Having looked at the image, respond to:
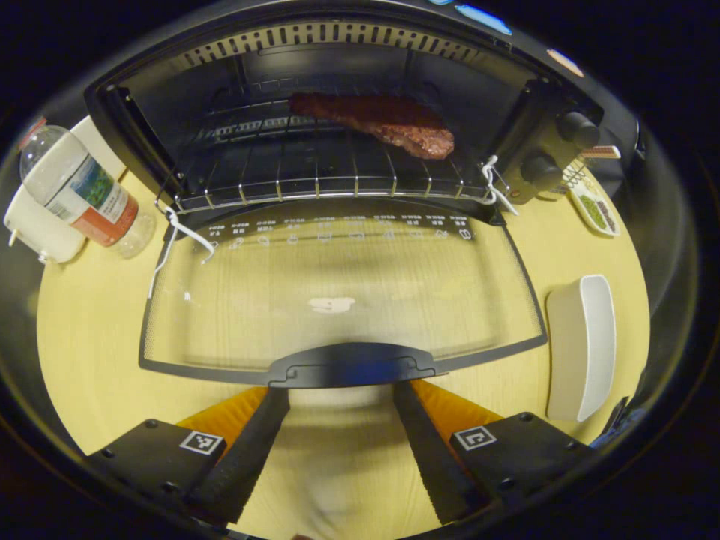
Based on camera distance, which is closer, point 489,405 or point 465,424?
point 465,424

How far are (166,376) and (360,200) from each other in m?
0.252

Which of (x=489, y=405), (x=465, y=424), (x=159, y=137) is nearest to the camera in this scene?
(x=465, y=424)

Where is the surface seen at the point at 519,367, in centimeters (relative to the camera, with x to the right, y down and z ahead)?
(14.7, 9.7, 16.4)

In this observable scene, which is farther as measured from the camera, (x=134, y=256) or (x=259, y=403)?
(x=134, y=256)

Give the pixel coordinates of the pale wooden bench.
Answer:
(93,352)

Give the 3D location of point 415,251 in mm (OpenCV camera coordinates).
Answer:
(47, -17, 196)

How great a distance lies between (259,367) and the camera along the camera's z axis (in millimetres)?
144

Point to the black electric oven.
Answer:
[550,97]

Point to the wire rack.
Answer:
(319, 172)

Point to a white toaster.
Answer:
(42, 225)

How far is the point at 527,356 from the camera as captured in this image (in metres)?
0.169

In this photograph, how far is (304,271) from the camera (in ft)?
0.593

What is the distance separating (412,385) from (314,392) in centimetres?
6.9

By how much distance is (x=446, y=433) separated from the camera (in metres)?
0.071

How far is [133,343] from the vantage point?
0.140 metres

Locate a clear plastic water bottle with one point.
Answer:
[79, 187]

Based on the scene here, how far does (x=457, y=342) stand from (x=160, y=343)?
243mm

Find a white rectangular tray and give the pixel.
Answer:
[580, 346]

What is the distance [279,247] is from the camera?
0.187 metres

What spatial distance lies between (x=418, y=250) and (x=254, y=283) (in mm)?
136

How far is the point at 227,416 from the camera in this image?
0.079 m

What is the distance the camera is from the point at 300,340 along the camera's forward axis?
157mm
